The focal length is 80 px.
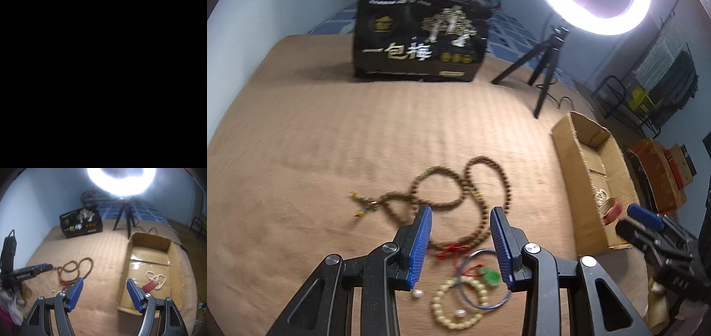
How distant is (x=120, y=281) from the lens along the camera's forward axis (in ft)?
0.571

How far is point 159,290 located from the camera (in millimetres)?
181

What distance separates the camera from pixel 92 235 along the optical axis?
42.1cm

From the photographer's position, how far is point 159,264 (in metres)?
0.234

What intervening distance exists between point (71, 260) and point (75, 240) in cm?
14.5

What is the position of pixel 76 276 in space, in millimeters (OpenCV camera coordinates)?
(-97, 66, 266)

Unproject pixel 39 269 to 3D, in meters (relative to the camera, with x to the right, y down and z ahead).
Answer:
(-0.163, 0.030, 0.150)

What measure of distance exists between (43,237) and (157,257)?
0.810 metres

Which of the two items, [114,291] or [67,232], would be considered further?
[67,232]

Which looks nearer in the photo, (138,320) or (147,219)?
(138,320)

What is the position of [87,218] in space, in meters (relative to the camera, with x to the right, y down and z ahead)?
(-0.089, -0.206, 0.380)

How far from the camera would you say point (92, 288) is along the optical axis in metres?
0.233

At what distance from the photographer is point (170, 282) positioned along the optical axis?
7.20 inches

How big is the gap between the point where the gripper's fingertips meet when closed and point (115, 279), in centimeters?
12.1

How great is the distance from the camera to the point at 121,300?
191 millimetres

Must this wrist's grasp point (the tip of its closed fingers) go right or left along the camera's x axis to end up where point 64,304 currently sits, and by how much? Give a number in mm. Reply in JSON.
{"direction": "left", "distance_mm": 41}

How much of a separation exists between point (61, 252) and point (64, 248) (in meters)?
0.033

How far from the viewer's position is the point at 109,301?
19.9 centimetres

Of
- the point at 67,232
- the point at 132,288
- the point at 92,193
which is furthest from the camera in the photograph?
the point at 92,193

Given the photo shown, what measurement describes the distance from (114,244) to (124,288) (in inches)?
7.96

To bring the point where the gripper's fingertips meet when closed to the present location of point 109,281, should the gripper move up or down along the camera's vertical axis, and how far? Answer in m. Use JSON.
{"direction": "down", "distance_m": 0.037}

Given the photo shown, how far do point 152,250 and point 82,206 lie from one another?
1.162 meters

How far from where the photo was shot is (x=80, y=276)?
0.266m

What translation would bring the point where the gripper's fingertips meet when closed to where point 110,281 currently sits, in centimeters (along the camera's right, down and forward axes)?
(1.8, 3.5, 11.1)

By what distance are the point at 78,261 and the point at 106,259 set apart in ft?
0.377

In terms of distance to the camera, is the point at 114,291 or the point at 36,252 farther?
the point at 36,252

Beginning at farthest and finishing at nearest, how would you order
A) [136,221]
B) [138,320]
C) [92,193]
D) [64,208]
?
[92,193]
[64,208]
[136,221]
[138,320]
